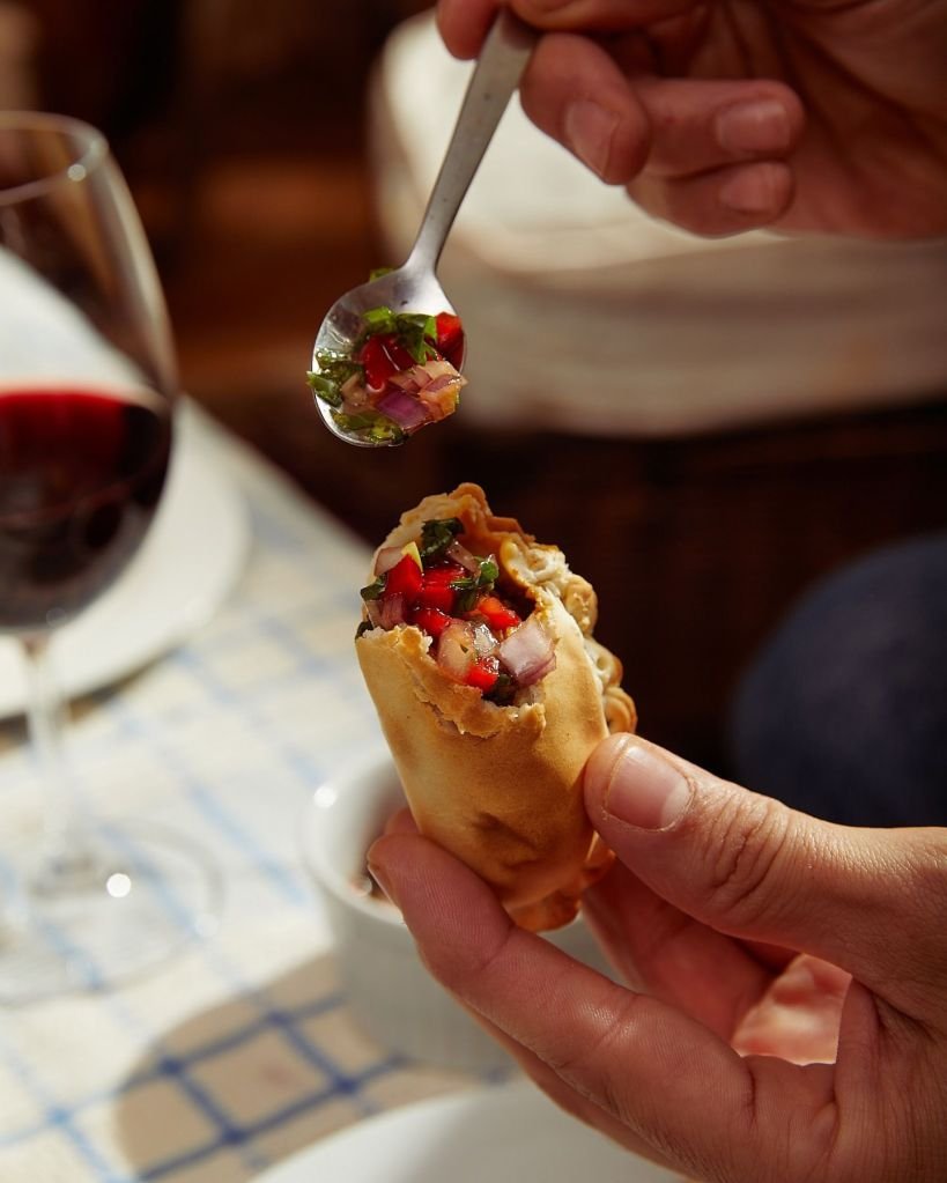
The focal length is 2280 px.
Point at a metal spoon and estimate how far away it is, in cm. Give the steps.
Pixel: (439, 207)
Edge pixels: (326, 423), (525, 27)
Apparent span = sqrt((525 - 326)^2 + (423 - 27)^2) = 443 px
True span ≈ 9.4 cm
Distance = focal length * true span / apparent span = 2280 * 9.4 / 443 = 48.4 cm
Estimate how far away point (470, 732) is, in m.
0.428
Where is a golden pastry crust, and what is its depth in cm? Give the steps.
Pixel: (505, 747)
Edge pixels: (466, 483), (533, 928)
Apparent span = sqrt((533 - 466)^2 + (928 - 483)^2) = 450 px
True span ≈ 8.7 cm
Distance = focal length * true span / apparent span = 2280 * 8.7 / 450 = 44.1 cm
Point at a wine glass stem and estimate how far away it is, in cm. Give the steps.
Pixel: (56, 778)
Edge pixels: (37, 634), (67, 889)
Apparent span = sqrt((67 - 37)^2 + (889 - 634)^2) = 257 px
True span ≈ 6.3 cm
Distance = focal length * true span / apparent span = 2280 * 6.3 / 257 = 55.9 cm
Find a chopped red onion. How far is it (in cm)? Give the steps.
Pixel: (527, 652)
Edge pixels: (527, 685), (529, 616)
Apparent span = sqrt((529 - 527)^2 + (685 - 616)^2) = 69 px
True span ≈ 1.3 cm
Distance = focal length * true span / apparent span = 2280 * 1.3 / 69 = 43.0 cm
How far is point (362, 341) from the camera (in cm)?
45.8
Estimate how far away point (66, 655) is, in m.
0.620
